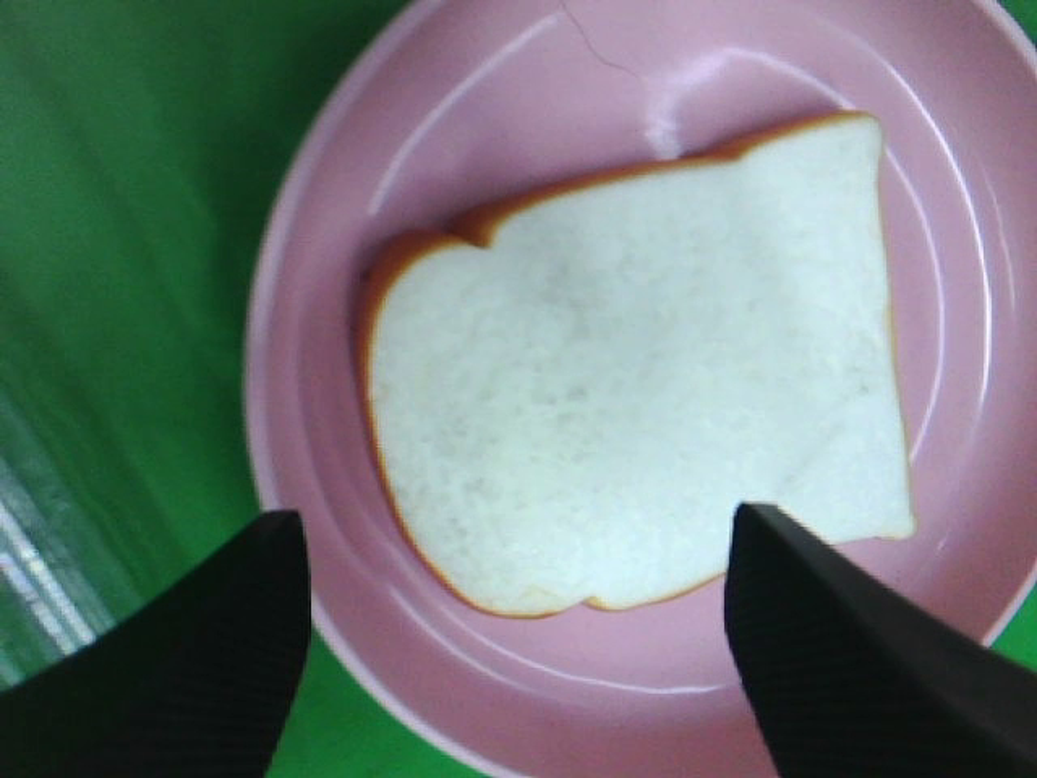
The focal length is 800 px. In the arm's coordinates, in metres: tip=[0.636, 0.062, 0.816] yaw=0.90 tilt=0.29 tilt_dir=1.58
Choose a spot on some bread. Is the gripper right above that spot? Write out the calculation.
Bread: pixel (627, 352)
Going straight down, the gripper lands at: (454, 453)
Offset right in the picture ~ 0.037 m
Offset up in the picture ~ 0.022 m
Picture right, in the arm's axes = (cos(yaw), sin(yaw)) = (cos(0.90), sin(0.90)) = (0.622, 0.783)
Picture up, in the arm's axes = (-sin(yaw), cos(yaw)) = (-0.783, 0.622)
Move = offset right * picture right + offset up * picture up = 0.037 * (0.622, 0.783) + 0.022 * (-0.783, 0.622) = (0.006, 0.043) m
Target = tip + move = (0.636, 0.062) + (0.006, 0.043) = (0.642, 0.105) m
Distance to move = sqrt(0.006**2 + 0.043**2) = 0.043 m
Lined up (within 0.02 m)? 0.043 >= 0.02, so no
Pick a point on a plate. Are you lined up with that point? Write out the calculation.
Plate: pixel (480, 101)
Going straight down, the gripper lands at: (454, 453)
Offset right in the picture ~ 0.007 m
Offset up in the picture ~ 0.075 m
Picture right, in the arm's axes = (cos(yaw), sin(yaw)) = (cos(0.90), sin(0.90)) = (0.622, 0.783)
Picture up, in the arm's axes = (-sin(yaw), cos(yaw)) = (-0.783, 0.622)
Move = offset right * picture right + offset up * picture up = 0.007 * (0.622, 0.783) + 0.075 * (-0.783, 0.622) = (-0.054, 0.052) m
Target = tip + move = (0.636, 0.062) + (-0.054, 0.052) = (0.582, 0.114) m
Distance to move = sqrt((-0.054)**2 + 0.052**2) = 0.075 m
Lined up (within 0.02 m)? 0.075 >= 0.02, so no
